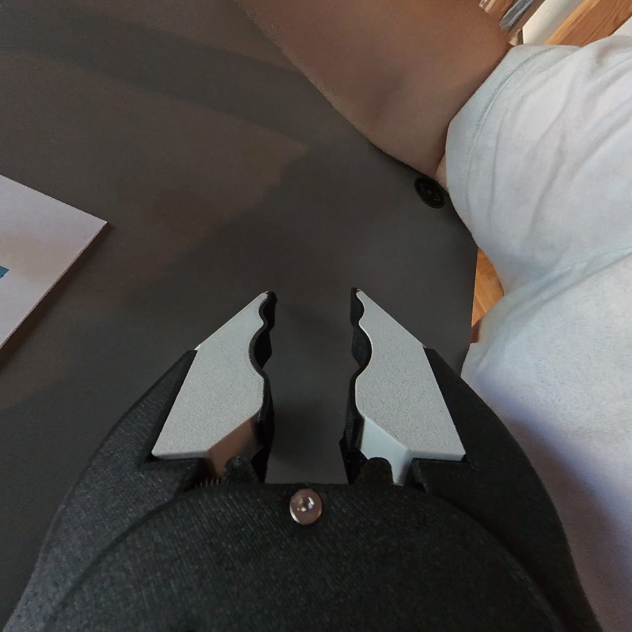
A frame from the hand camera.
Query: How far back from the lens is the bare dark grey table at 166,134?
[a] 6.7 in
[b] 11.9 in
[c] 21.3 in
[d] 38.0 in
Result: a
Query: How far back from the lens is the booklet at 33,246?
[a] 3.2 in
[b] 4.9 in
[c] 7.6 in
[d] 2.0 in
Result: b
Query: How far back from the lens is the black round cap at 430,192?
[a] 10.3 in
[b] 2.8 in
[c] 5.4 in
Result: a
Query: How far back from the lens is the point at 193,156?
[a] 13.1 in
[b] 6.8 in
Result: b
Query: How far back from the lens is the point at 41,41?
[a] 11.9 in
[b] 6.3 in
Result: b
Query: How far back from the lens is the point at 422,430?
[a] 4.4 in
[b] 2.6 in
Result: b
